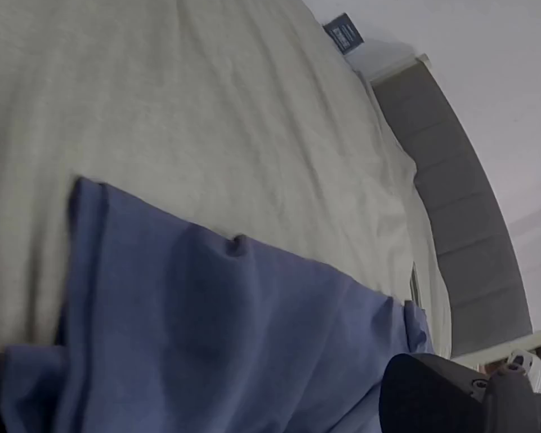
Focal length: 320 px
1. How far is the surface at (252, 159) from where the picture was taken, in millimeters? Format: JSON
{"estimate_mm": 226}
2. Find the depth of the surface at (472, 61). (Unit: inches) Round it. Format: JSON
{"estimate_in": 52}
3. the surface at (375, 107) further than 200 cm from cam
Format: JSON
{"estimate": false}
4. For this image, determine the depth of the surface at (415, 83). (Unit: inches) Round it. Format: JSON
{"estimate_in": 47}
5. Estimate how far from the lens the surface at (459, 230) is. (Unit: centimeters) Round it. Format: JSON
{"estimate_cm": 96}
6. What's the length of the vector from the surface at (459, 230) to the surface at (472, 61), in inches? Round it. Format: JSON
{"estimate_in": 39}
